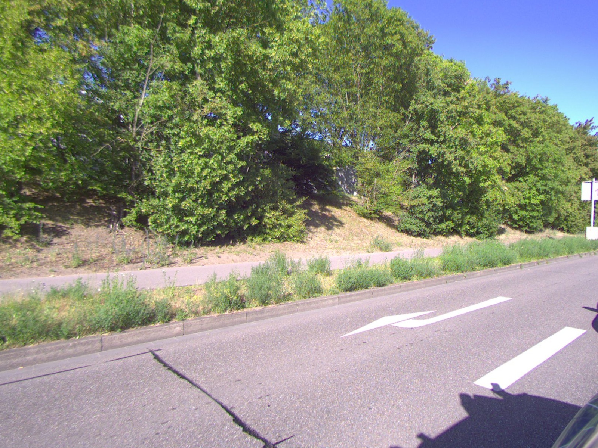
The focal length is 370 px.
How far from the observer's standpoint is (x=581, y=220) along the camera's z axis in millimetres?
34332

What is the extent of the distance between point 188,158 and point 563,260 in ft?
50.7

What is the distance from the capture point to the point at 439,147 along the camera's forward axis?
16.1 metres

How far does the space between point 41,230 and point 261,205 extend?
6.10 meters

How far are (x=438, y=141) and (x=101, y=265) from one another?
14.3 meters

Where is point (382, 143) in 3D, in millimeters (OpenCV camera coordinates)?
(5007, -4650, 22139)

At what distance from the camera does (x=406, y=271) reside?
855cm

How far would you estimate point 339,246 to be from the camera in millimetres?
13605

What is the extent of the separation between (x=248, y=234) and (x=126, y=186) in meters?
3.88

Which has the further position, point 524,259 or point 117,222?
point 524,259

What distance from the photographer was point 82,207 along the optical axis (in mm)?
10815

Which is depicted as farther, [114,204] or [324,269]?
[114,204]

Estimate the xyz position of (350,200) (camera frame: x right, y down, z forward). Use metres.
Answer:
(2.89, -1.28, 20.63)

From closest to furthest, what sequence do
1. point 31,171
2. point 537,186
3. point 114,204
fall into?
point 31,171, point 114,204, point 537,186

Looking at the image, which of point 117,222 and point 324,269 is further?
point 117,222

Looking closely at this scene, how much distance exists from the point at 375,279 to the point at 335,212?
9844 mm

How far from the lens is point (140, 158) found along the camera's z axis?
11.7 meters

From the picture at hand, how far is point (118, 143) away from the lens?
9.62 metres

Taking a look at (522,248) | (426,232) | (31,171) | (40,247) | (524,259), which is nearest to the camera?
(40,247)

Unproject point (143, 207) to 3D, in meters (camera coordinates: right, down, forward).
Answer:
(-4.04, -0.41, 9.66)

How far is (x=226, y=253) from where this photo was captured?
10.6 metres

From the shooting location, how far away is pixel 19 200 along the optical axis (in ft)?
32.5

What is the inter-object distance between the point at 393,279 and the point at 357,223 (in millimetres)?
9019
